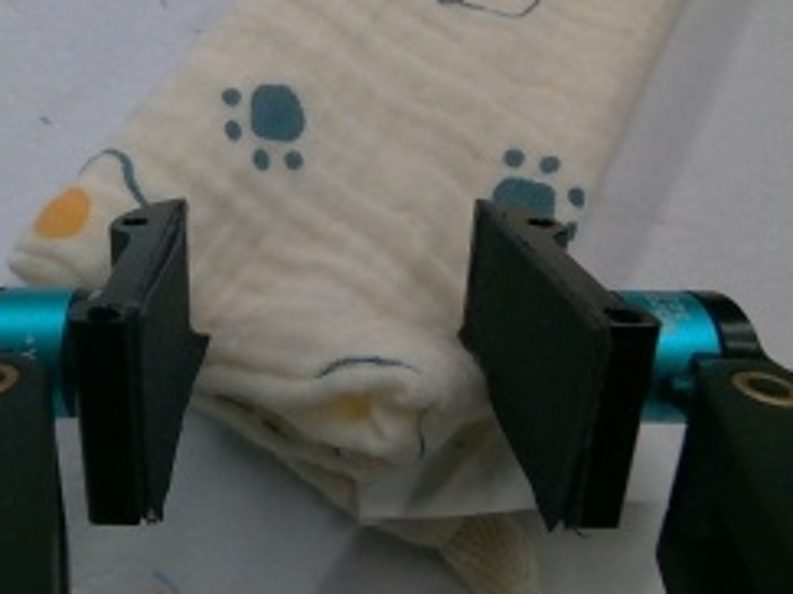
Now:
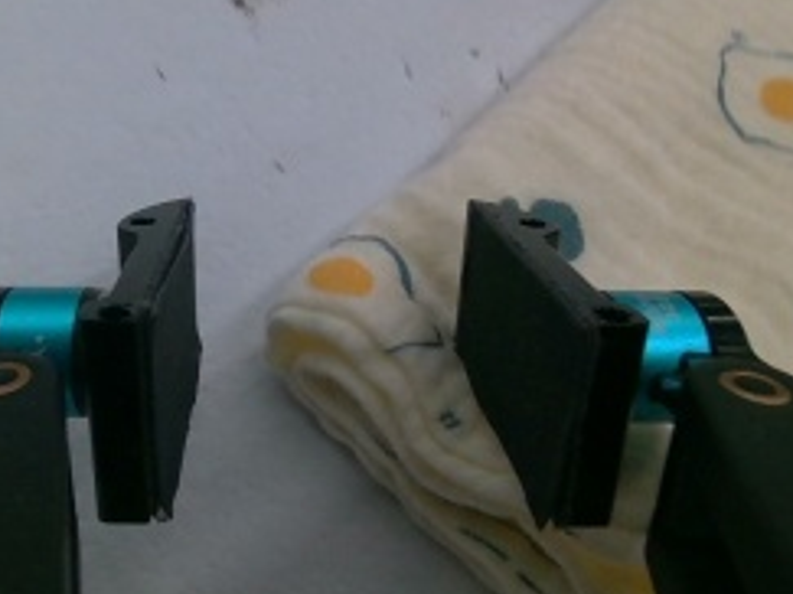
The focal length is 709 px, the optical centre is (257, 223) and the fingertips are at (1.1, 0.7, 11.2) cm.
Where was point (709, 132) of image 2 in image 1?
out of view
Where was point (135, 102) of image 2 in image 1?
out of view
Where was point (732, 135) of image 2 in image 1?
out of view
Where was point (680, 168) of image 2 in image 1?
[387, 38]
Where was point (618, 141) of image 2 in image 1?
[330, 20]
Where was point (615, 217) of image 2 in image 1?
[330, 93]
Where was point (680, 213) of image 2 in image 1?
[387, 83]
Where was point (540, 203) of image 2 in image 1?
[260, 89]
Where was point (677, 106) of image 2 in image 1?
out of view
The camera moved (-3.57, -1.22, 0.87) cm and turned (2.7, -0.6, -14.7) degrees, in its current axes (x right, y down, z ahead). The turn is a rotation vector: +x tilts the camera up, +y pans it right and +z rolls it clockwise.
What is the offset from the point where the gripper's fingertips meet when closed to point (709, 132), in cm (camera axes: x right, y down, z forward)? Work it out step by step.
In image 1: out of view, so can't triangulate
Depth ≈ 11.9 cm
Right of the camera = (x - centre x) · depth / focal length = (709 - 257) · 11.9 / 709 = 7.6 cm
Down from the camera = (y - centre y) · depth / focal length = (132 - 223) · 11.9 / 709 = -1.5 cm
From the fingertips = (right, down, depth) - fingertips = (7.6, -1.5, 11.9) - (1.1, 0.7, 11.2) = (6.5, -2.2, 0.7) cm
Is that point where the fingertips would close? no
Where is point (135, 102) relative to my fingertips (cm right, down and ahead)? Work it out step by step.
In image 1: out of view, so can't triangulate
Depth ≈ 14.0 cm
Right of the camera = (x - centre x) · depth / focal length = (135 - 257) · 14.0 / 709 = -2.4 cm
Down from the camera = (y - centre y) · depth / focal length = (102 - 223) · 14.0 / 709 = -2.4 cm
From the fingertips = (right, down, depth) - fingertips = (-2.4, -2.4, 14.0) - (1.1, 0.7, 11.2) = (-3.5, -3.1, 2.8) cm
Is that point where the fingertips would close? no
